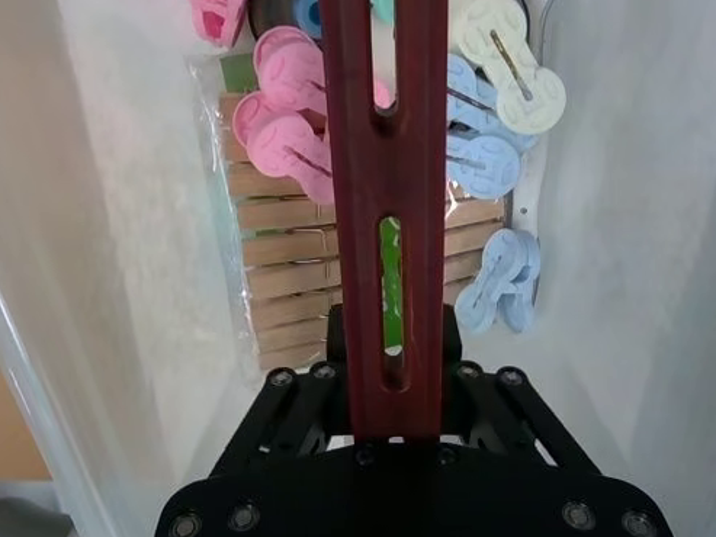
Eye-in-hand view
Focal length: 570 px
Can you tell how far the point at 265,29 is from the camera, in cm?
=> The range from the camera to the point at 265,29 is 22.2 centimetres.
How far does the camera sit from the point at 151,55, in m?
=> Seen from the camera, the point at 151,55 lies at a depth of 0.232 metres.
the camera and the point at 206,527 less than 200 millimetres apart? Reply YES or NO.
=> YES.
